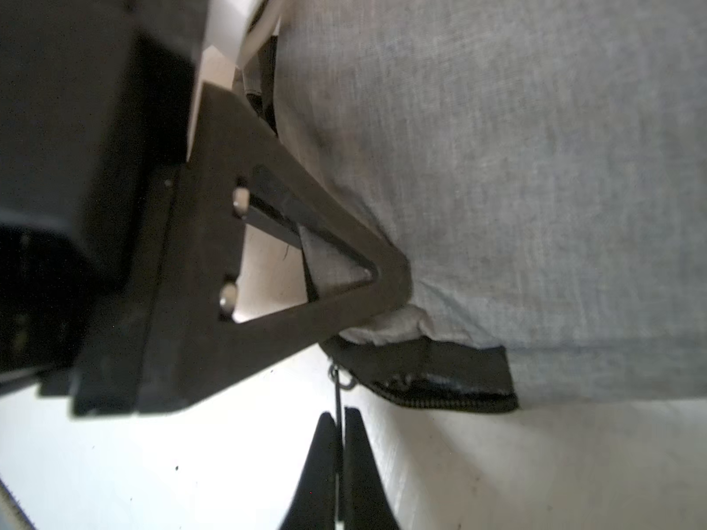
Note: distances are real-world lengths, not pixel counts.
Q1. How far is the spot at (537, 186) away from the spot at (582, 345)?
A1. Somewhere around 5 cm.

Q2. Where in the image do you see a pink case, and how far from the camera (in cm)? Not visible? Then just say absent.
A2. absent

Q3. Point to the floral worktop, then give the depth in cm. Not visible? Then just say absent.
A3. absent

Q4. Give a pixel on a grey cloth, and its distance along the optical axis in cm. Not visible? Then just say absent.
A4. (546, 184), 10 cm

